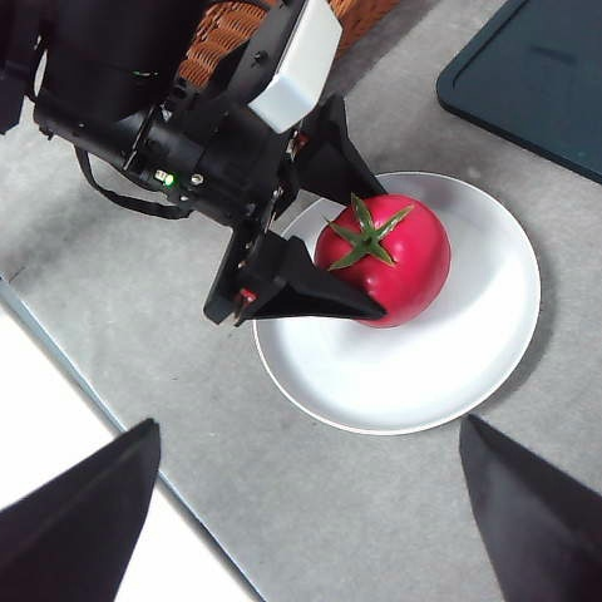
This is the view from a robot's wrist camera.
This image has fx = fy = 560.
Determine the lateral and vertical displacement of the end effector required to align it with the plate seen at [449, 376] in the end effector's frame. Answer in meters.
right by 0.085 m and down by 0.096 m
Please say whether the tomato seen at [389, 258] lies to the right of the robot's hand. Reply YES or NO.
YES
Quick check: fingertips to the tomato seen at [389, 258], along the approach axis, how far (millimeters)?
approximately 193 mm
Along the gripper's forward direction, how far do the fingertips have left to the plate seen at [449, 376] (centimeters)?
approximately 19.9 cm
